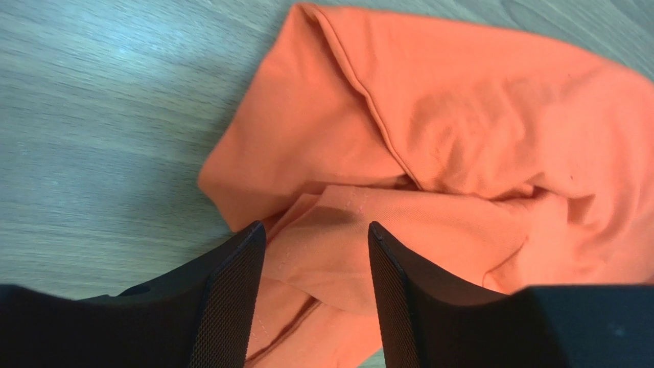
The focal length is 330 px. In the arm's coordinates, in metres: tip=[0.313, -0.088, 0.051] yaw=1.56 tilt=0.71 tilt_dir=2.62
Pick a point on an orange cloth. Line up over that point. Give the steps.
Orange cloth: pixel (457, 131)
Spot straight below the gripper: (303, 217)
Error right in the image ≈ 0.088 m
Error up in the image ≈ 0.039 m
Image right, in the arm's axes = (cos(yaw), sin(yaw)) = (cos(1.56), sin(1.56)) = (0.011, 1.000)
Image up, in the arm's axes = (-sin(yaw), cos(yaw)) = (-1.000, 0.011)
Move = error right * image right + error up * image up = 0.088 * (0.011, 1.000) + 0.039 * (-1.000, 0.011) = (-0.038, 0.088) m
New position = tip + move = (0.313, -0.088) + (-0.038, 0.088) = (0.275, 0.000) m
Distance to move = sqrt((-0.038)^2 + 0.088^2) = 0.096 m
Lined up before the move (within 0.02 m)? 0.096 >= 0.02, so no
